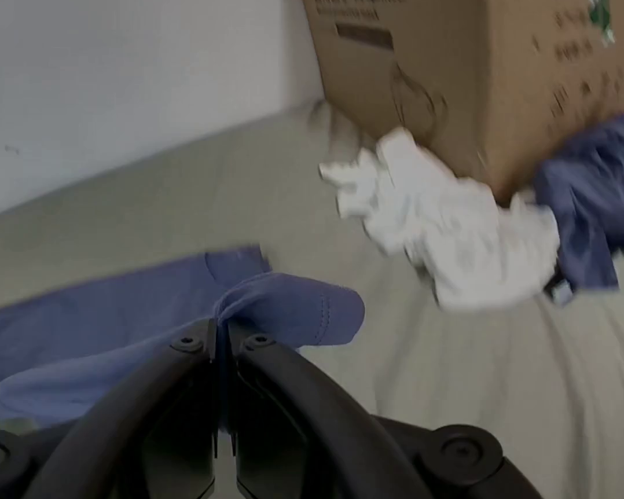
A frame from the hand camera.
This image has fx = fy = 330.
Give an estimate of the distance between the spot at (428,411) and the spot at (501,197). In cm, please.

30.7 centimeters

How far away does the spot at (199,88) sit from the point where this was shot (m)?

0.748 meters

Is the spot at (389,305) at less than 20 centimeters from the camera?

no

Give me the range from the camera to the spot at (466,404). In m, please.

0.274 meters

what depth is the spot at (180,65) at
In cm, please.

69.0 centimeters

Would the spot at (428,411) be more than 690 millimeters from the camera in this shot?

no

